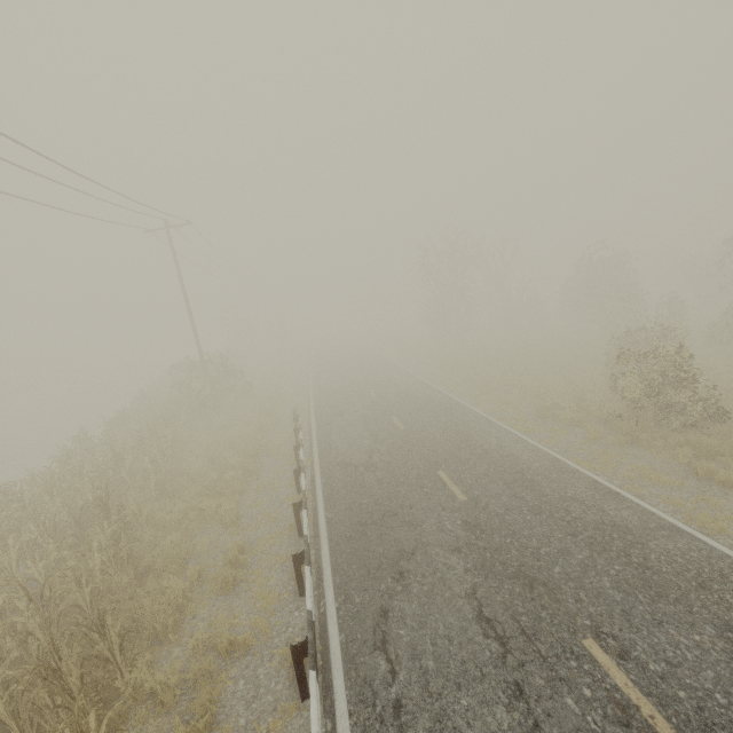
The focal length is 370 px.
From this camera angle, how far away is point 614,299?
29250mm

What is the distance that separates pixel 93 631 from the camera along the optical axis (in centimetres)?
571

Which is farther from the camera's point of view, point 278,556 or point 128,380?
point 128,380

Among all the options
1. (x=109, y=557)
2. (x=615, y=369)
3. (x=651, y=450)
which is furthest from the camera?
(x=615, y=369)

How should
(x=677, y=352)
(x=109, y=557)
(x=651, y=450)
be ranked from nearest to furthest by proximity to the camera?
(x=109, y=557)
(x=651, y=450)
(x=677, y=352)

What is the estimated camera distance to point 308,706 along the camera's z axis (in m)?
5.27

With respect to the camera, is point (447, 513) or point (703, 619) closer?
point (703, 619)

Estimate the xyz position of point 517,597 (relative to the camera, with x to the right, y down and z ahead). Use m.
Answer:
(2.57, 3.94, 6.26)

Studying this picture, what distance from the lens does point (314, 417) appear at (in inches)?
746

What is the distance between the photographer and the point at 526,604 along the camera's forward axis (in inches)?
240

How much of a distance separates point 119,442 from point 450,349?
2468cm

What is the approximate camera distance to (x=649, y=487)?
9219 millimetres

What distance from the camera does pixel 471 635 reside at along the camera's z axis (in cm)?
572

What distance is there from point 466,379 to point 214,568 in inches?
668

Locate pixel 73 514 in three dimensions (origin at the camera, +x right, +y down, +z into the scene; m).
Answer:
(-8.11, 4.11, 10.16)

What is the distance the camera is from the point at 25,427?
3014 centimetres

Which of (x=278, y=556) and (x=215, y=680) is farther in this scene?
(x=278, y=556)

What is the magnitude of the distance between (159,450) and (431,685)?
1291cm

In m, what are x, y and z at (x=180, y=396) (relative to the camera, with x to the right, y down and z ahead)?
(-10.90, 1.78, 21.47)

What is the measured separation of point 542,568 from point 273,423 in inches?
568

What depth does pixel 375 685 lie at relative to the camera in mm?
5262

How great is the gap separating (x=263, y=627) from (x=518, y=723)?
4310 mm
